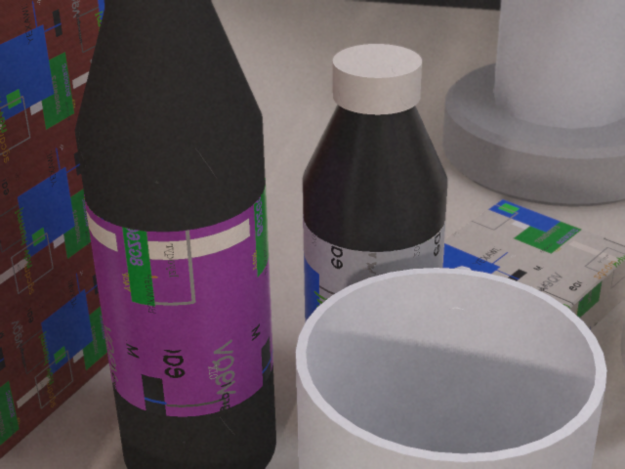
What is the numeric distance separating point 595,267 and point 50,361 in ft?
0.778

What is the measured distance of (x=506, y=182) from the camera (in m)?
0.556

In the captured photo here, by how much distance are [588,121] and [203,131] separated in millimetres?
309

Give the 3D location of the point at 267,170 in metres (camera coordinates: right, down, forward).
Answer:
(-0.026, -0.037, 0.595)

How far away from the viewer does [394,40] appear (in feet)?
2.513

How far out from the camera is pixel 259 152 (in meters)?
0.328

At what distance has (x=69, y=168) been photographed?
1.279ft

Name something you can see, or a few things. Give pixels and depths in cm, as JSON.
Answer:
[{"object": "mug", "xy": [446, 376], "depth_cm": 36.1}]

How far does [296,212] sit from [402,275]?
0.220 metres

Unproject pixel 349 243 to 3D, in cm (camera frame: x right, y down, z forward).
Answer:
(1.3, 0.3, 35.6)

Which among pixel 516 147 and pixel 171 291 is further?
pixel 516 147

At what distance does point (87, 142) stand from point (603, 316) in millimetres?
260

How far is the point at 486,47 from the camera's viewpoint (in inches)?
29.60

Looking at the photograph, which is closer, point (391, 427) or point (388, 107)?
point (388, 107)

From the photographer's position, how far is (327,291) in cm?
37.2

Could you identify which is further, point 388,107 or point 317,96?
point 317,96

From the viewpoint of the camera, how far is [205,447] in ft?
1.200

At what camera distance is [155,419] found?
360 mm
